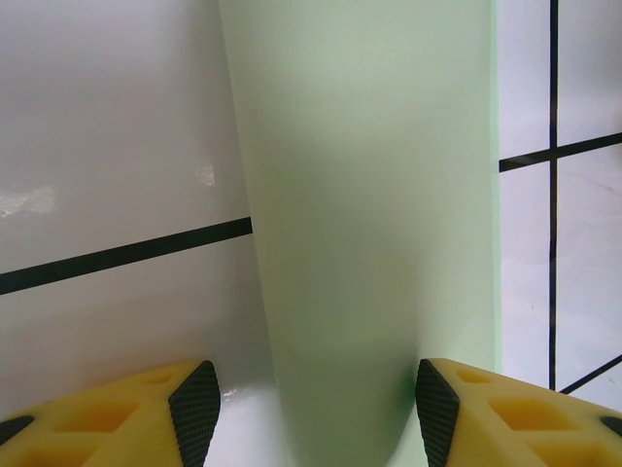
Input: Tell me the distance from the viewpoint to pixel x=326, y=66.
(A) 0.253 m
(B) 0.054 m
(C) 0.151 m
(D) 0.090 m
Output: (D)
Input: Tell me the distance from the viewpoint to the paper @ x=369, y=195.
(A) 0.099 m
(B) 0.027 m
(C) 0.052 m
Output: (A)
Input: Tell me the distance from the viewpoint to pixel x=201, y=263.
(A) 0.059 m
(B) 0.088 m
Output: (B)
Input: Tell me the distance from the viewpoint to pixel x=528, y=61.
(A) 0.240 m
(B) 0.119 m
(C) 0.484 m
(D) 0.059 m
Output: (B)
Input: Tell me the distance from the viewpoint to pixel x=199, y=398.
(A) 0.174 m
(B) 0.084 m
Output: (B)
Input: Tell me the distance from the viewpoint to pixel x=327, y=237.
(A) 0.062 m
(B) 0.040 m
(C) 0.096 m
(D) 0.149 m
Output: (C)
